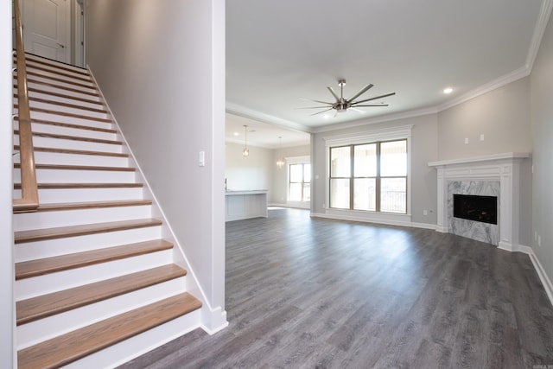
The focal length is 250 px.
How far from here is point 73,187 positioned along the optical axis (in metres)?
2.31

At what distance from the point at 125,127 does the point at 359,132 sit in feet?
19.7

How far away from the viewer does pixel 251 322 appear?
1.97 m

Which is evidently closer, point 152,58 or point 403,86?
point 152,58

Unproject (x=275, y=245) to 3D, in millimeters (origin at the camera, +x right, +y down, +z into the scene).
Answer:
(-23, 1081, 4344)

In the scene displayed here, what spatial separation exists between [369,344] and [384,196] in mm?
5743

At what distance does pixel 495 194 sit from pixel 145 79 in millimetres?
5917

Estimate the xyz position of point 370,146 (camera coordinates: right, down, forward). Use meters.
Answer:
(2.73, -1.11, 7.18)

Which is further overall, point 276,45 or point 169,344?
point 276,45

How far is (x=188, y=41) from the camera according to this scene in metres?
2.08

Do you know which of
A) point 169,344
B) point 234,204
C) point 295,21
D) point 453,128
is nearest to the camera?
point 169,344

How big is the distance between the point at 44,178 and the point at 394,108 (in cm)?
657

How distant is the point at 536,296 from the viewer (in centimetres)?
245

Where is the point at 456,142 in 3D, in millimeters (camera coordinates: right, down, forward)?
(3927, -923, 5375)

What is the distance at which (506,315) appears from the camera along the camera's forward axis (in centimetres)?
210

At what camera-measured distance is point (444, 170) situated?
5.54m

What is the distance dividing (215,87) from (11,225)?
137 cm

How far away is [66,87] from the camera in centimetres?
371

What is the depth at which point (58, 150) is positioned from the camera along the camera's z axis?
8.30 feet

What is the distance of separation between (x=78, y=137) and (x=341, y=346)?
3387 millimetres

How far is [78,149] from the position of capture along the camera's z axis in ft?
9.35

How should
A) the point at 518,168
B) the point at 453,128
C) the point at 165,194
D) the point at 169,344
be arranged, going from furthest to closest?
the point at 453,128, the point at 518,168, the point at 165,194, the point at 169,344

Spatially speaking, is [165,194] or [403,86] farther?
[403,86]
